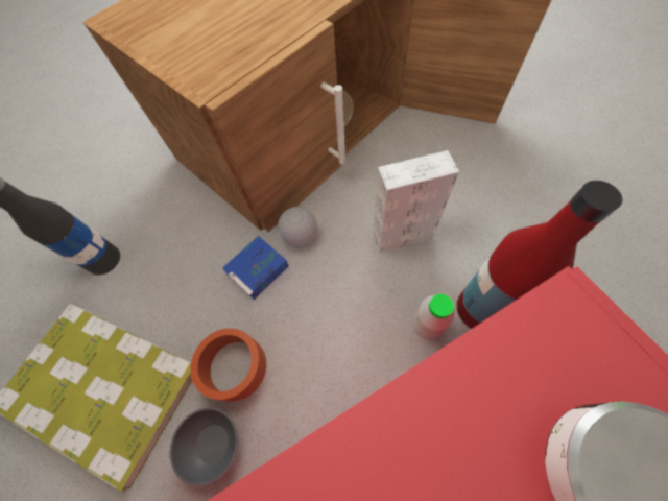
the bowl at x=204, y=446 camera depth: 47.7 cm
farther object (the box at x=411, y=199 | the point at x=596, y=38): The point at x=596, y=38
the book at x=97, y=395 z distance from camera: 50.0 cm
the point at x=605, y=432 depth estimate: 20.0 cm
